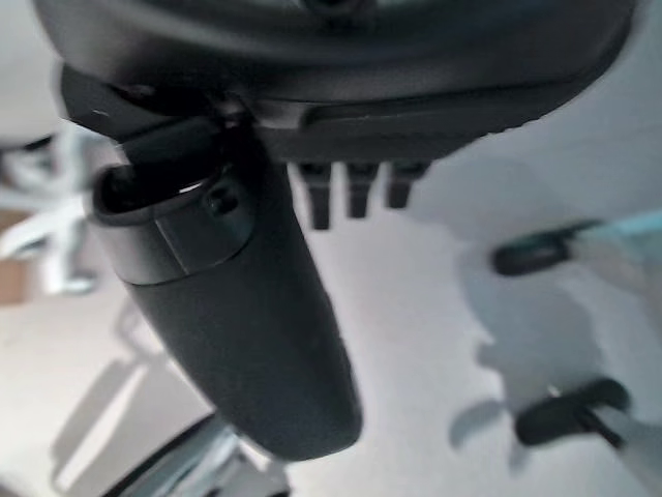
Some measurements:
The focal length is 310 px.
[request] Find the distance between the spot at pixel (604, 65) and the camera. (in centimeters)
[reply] 5.4 centimeters.
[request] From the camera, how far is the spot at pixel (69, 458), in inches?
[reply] 33.6 inches.
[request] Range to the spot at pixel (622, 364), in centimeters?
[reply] 52.6 centimeters.
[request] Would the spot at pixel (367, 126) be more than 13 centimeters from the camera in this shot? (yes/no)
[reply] No.
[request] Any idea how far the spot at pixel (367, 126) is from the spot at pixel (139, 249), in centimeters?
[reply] 5.3 centimeters.
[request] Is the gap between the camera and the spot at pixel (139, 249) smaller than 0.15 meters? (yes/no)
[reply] Yes.
